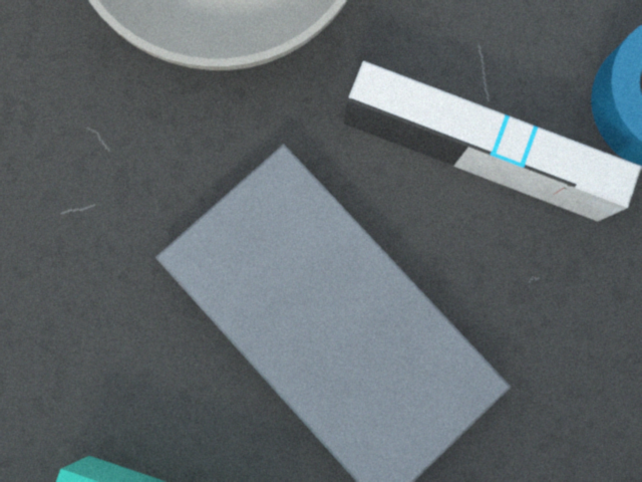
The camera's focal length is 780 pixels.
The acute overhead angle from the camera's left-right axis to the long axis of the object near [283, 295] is 47 deg.
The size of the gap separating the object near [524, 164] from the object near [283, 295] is 2.2 cm.
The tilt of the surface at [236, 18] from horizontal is 0 deg.
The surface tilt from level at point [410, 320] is 0 deg.
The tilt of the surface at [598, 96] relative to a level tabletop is 90 deg.
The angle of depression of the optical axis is 82 deg.
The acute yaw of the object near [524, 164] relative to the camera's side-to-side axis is 21 deg.
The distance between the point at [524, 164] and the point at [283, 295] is 8.8 cm.
